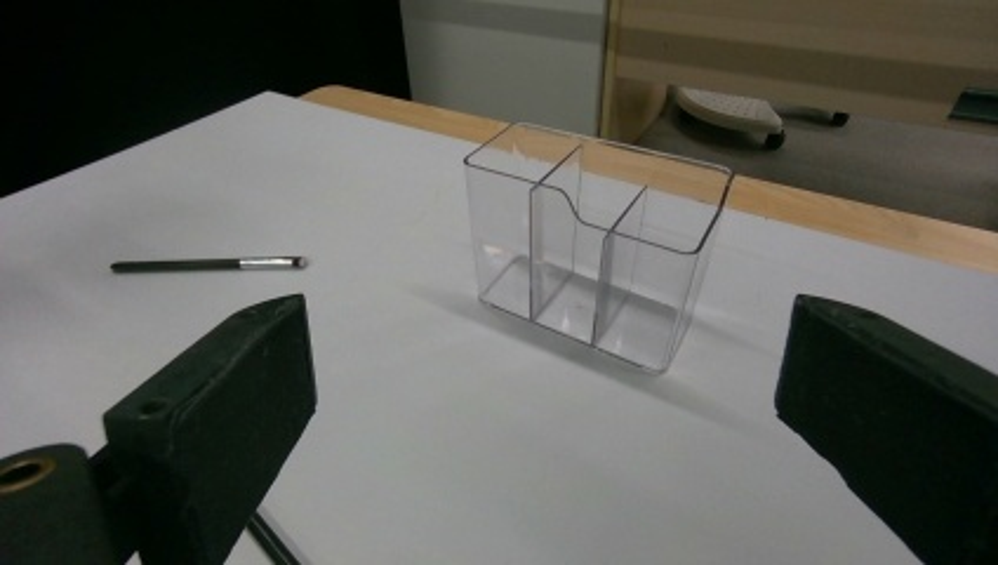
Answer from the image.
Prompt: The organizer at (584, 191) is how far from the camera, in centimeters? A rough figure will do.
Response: about 31 centimeters

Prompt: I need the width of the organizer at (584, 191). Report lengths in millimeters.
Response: about 128 millimeters

